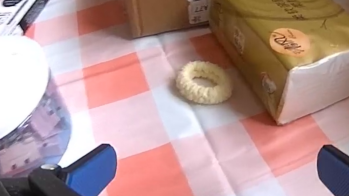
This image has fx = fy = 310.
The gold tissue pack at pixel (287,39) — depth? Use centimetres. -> 21.6 cm from the camera.
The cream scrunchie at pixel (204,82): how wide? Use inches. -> Approximately 1.9 in.
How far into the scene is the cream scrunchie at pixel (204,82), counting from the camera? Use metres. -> I'd estimate 0.267 m.
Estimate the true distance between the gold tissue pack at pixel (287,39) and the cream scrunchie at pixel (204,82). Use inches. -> approx 3.4 in
